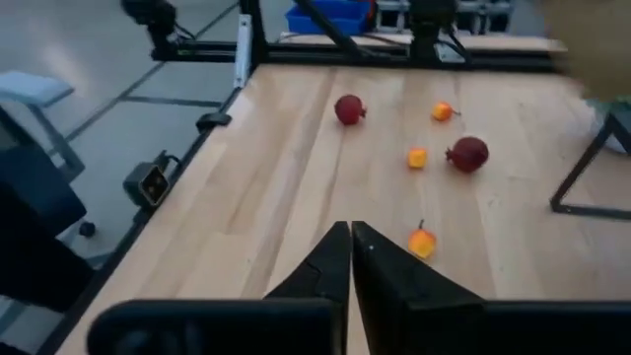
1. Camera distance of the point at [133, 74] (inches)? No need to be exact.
104 inches
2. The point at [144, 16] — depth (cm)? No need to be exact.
71 centimeters
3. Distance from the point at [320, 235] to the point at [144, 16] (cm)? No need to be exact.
66 centimeters
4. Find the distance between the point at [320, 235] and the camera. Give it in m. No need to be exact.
0.39 meters
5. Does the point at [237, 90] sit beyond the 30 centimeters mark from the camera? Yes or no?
yes
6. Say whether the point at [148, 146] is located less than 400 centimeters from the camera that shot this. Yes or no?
yes
